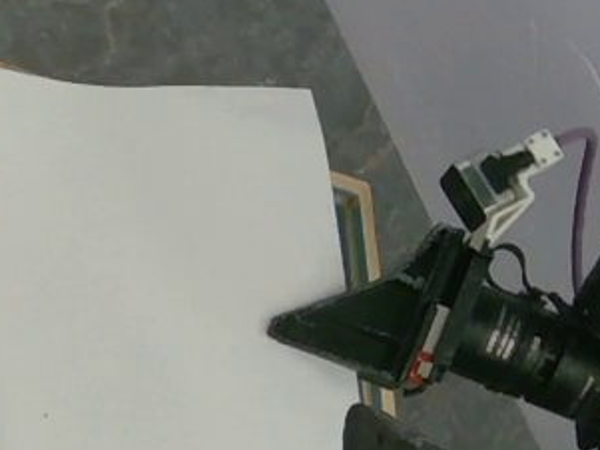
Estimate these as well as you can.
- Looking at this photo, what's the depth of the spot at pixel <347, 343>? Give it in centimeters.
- Somewhere near 53.7 cm.
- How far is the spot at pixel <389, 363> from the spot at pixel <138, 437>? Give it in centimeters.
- roughly 16.4 cm
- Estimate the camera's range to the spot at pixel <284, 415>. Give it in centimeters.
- That's 62.1 cm.
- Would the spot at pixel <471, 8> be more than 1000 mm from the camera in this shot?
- nope
